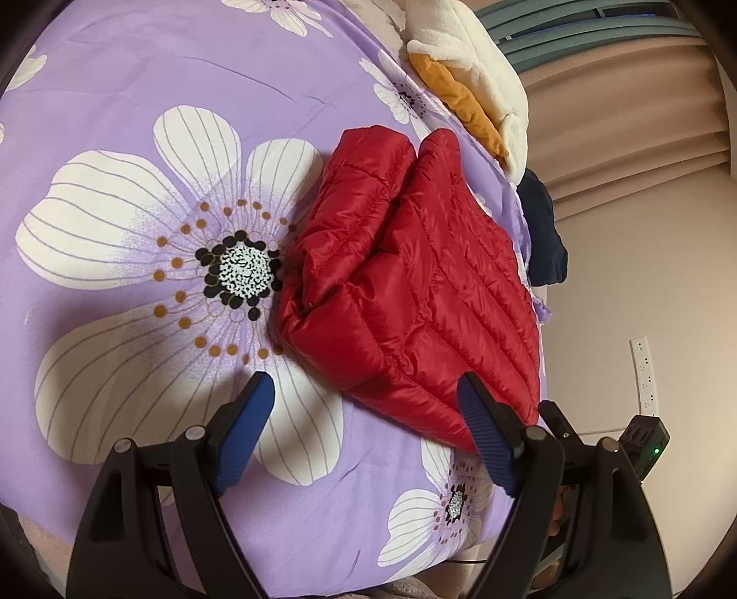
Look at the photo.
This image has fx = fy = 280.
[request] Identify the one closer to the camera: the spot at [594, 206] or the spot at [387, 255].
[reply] The spot at [387, 255]
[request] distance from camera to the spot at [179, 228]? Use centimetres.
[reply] 12.5 centimetres
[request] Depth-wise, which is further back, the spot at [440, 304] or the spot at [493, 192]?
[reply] The spot at [493, 192]
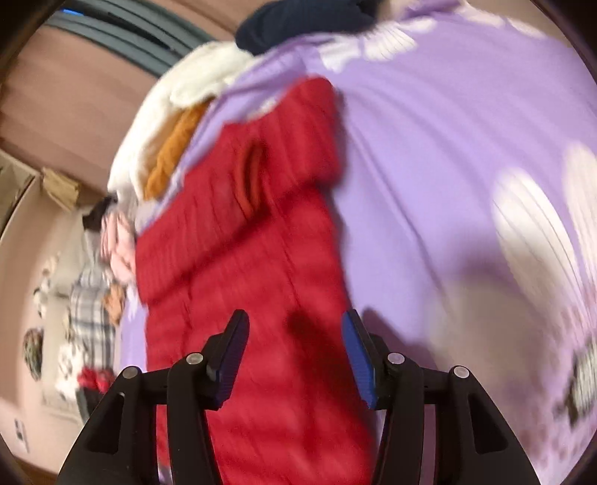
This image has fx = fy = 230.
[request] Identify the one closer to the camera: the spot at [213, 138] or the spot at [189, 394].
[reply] The spot at [189, 394]
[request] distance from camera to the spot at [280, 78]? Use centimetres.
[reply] 33.9 centimetres
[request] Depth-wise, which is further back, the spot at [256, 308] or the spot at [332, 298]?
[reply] The spot at [256, 308]
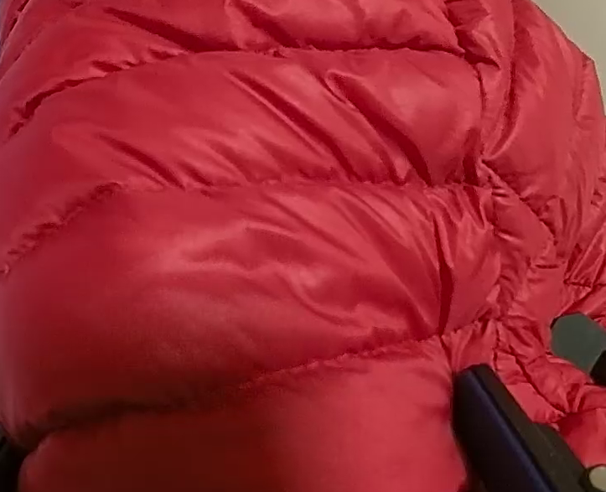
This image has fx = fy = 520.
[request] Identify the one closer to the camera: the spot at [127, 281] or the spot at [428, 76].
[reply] The spot at [127, 281]
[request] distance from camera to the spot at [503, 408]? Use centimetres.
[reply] 9.0 centimetres
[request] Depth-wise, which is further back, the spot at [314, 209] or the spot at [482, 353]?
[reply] The spot at [482, 353]
